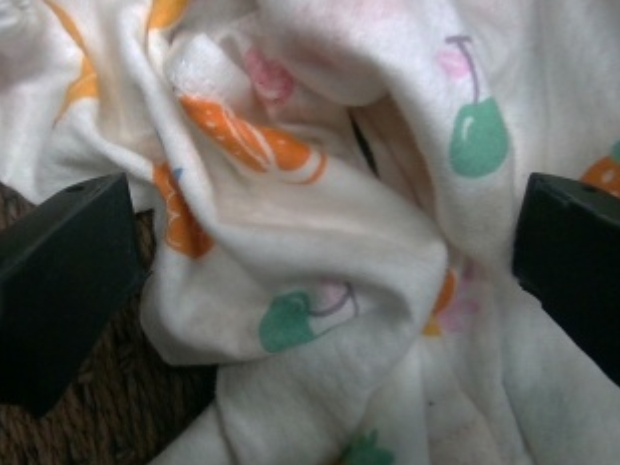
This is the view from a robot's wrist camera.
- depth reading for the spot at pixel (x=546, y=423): 9.9cm
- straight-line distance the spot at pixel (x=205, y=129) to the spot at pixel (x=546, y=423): 9.7cm
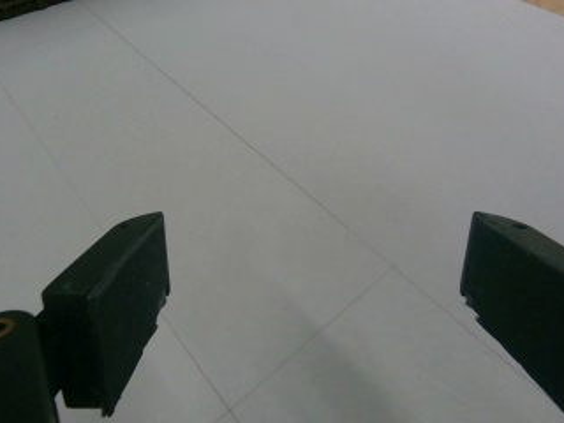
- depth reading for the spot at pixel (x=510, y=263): 8.1cm
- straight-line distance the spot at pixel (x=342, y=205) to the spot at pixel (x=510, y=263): 12.0cm
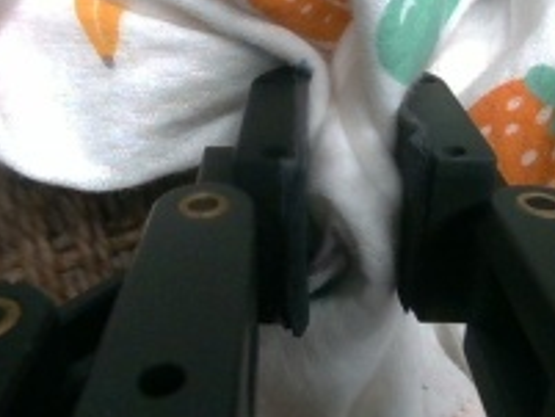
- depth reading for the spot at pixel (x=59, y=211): 12.6cm
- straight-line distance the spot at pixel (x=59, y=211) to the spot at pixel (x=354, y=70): 6.8cm
